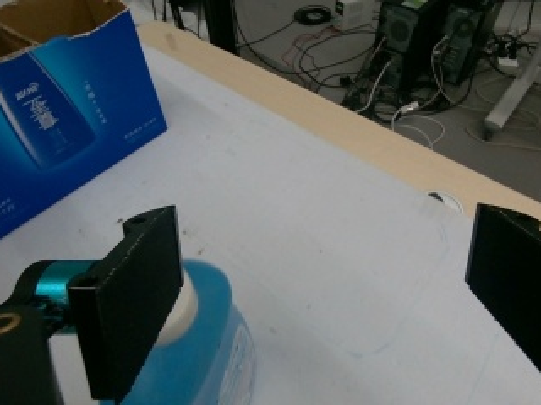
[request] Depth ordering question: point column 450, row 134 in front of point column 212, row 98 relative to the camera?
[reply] no
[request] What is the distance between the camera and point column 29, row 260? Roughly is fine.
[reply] approximately 39 cm
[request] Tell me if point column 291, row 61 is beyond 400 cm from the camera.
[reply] no
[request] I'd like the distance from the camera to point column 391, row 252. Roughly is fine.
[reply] approximately 37 cm
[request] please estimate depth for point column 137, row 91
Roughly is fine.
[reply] approximately 43 cm
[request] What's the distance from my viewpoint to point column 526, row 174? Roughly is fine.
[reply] approximately 132 cm
